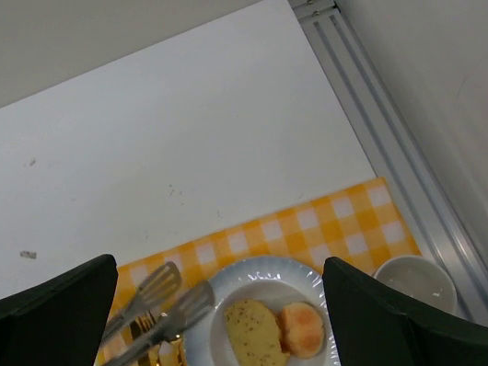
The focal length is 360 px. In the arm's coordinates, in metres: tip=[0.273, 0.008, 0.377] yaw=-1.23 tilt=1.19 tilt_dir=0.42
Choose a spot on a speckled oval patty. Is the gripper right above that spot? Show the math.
Speckled oval patty: at (256, 343)
Going straight down, the gripper lands at: (282, 312)
Error right in the picture ~ -0.031 m
Error up in the picture ~ -0.037 m
Picture right, in the arm's axes = (cos(yaw), sin(yaw)) = (cos(-1.23), sin(-1.23)) = (0.334, -0.942)
Picture up, in the arm's axes = (-sin(yaw), cos(yaw)) = (0.942, 0.334)
Move = error right * picture right + error up * picture up = -0.031 * (0.334, -0.942) + (-0.037) * (0.942, 0.334) = (-0.045, 0.017) m
Target = tip + move = (0.273, 0.008) + (-0.045, 0.017) = (0.228, 0.025) m
Length of the move = sqrt((-0.045)**2 + 0.017**2) = 0.048 m
Lined up (within 0.02 m)? 0.048 >= 0.02, so no
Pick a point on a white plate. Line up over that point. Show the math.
White plate: at (198, 353)
Going straight down, the gripper lands at: (282, 312)
Error right in the picture ~ -0.107 m
Error up in the picture ~ -0.049 m
Picture right, in the arm's axes = (cos(yaw), sin(yaw)) = (cos(-1.23), sin(-1.23)) = (0.334, -0.942)
Picture up, in the arm's axes = (-sin(yaw), cos(yaw)) = (0.942, 0.334)
Move = error right * picture right + error up * picture up = -0.107 * (0.334, -0.942) + (-0.049) * (0.942, 0.334) = (-0.082, 0.084) m
Target = tip + move = (0.273, 0.008) + (-0.082, 0.084) = (0.191, 0.092) m
Length of the move = sqrt((-0.082)**2 + 0.084**2) = 0.117 m
Lined up before the move (within 0.02 m)? 0.117 >= 0.02, so no
